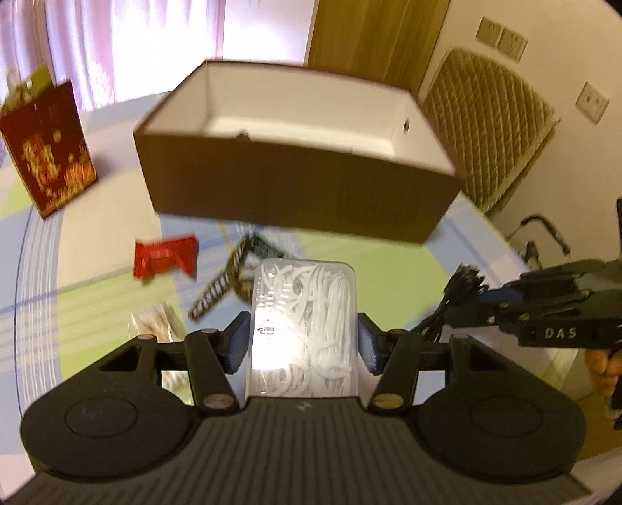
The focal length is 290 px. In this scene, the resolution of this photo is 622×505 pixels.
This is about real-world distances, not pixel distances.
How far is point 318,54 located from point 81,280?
725 mm

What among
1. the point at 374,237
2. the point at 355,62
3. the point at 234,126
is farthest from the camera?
the point at 355,62

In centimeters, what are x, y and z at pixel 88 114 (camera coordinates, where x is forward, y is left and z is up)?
(44.0, 46.1, 28.6)

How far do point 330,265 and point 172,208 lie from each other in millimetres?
232

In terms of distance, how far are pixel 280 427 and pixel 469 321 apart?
18.4cm

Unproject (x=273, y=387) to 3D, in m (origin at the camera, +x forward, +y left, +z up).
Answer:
(0.117, 0.014, -0.062)

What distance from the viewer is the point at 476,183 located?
2.484 ft

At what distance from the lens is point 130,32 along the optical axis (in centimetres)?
85.3

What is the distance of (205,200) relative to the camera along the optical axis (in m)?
0.297

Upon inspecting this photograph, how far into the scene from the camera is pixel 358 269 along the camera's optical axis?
0.313 metres

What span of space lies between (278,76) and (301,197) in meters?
0.247

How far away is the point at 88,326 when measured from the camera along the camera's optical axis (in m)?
0.221

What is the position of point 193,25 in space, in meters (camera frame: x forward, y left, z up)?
(0.985, 0.521, 1.045)

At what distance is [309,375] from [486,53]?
0.992m

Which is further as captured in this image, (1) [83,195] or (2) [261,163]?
(1) [83,195]

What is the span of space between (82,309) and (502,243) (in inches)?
22.18

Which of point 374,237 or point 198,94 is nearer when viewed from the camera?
point 374,237

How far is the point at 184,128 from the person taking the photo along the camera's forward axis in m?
0.357

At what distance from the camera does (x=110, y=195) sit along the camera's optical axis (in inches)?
12.71

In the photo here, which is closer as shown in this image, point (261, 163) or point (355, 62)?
point (261, 163)

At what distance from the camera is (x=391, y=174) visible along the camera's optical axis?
0.260m

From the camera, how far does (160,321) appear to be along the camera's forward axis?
0.223m

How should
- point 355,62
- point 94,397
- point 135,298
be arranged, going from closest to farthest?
point 94,397, point 135,298, point 355,62
